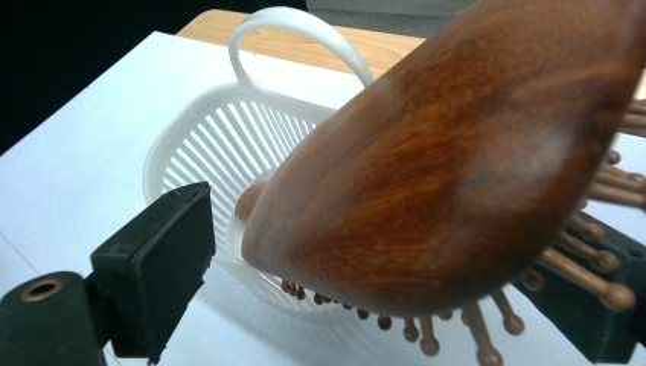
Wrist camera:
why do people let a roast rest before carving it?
resting helps the meat hold on to its juices when it's cut.

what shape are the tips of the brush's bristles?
small and rounded, like balls

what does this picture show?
a brown wooden hairbrush is close to the camera between dark gripper fingers, with a white plastic basket behind it.

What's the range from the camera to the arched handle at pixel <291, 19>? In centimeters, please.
13.3

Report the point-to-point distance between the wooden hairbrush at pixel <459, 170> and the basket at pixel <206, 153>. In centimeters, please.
20.2

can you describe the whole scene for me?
a glossy wooden hairbrush with ball-tipped bristles fills much of the view, with black gripper fingers on either side. behind it, a white slotted basket with a curved handle sits on a white surface. a strip of light wood shows at the back, and the top left corner is very dark.

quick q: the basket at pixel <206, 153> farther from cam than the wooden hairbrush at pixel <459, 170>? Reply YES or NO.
YES.

